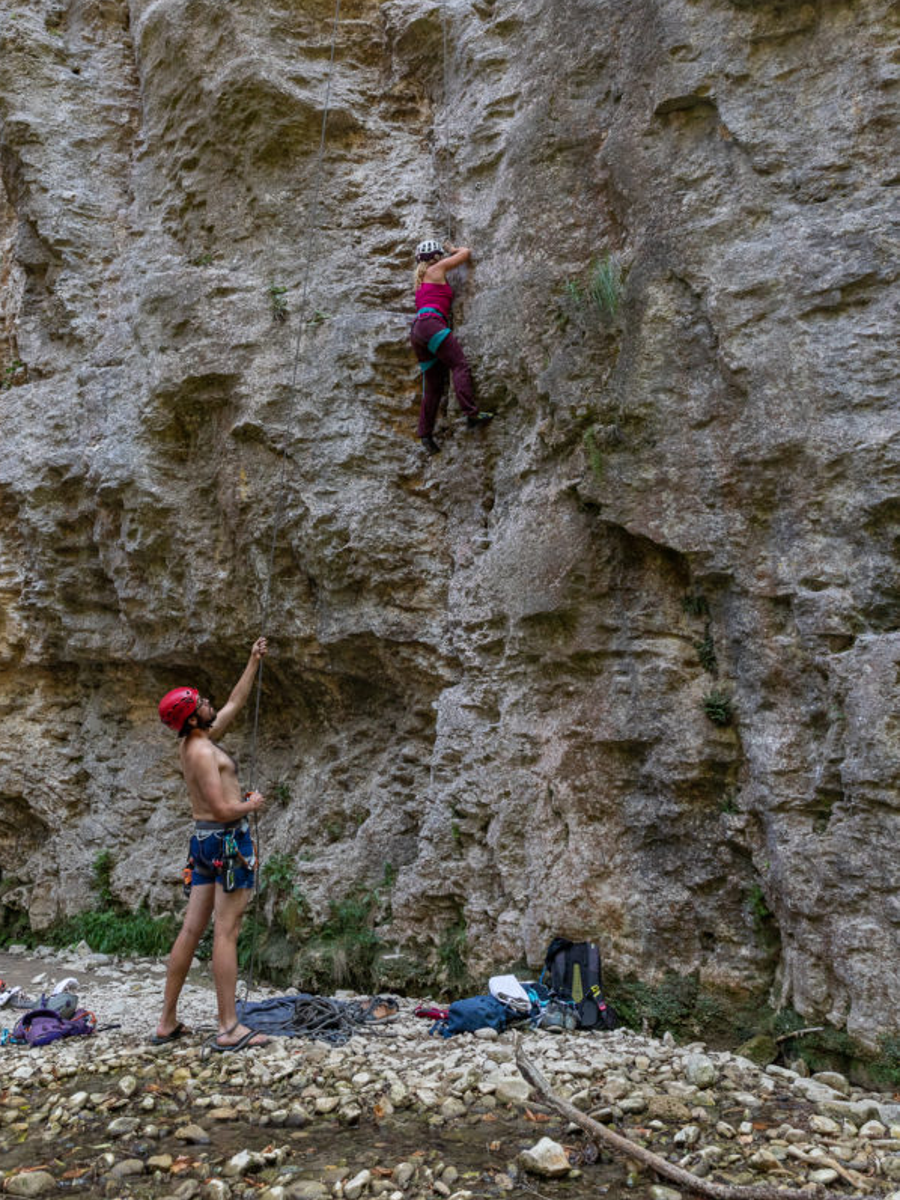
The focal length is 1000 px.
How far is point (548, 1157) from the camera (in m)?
3.389
